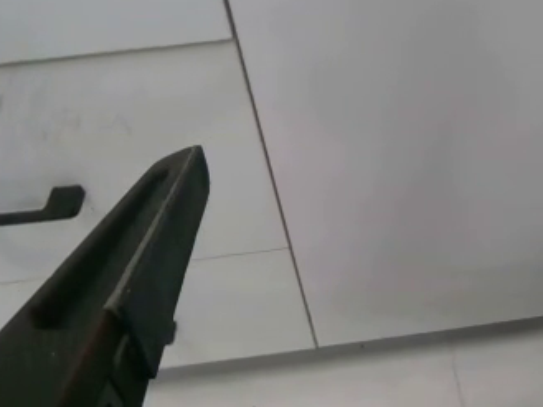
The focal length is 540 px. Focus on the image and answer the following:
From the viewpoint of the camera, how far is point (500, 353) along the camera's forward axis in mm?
693

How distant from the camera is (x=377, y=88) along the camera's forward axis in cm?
33.1

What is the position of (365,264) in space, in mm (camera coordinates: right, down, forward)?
(88, 58, 501)

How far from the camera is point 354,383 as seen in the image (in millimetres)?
707

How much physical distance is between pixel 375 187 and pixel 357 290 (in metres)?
0.167

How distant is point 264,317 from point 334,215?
18.6 cm

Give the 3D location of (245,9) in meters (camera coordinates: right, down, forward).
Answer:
(-0.014, -0.102, 0.286)

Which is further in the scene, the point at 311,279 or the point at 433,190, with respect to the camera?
the point at 311,279

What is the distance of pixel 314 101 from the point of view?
338mm

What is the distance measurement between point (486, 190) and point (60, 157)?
31.2cm

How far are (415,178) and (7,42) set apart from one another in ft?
0.896

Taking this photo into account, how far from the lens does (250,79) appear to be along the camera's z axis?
32.5 cm

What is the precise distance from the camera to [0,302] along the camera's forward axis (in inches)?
20.58

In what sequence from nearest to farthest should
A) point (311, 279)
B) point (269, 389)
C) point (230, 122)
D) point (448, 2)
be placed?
point (448, 2), point (230, 122), point (311, 279), point (269, 389)

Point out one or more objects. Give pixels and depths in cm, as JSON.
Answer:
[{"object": "black drawer handle", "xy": [7, 219], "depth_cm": 39.6}]

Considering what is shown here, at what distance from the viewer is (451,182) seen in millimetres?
410

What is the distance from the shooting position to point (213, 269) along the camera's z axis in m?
0.492

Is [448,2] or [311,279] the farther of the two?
[311,279]
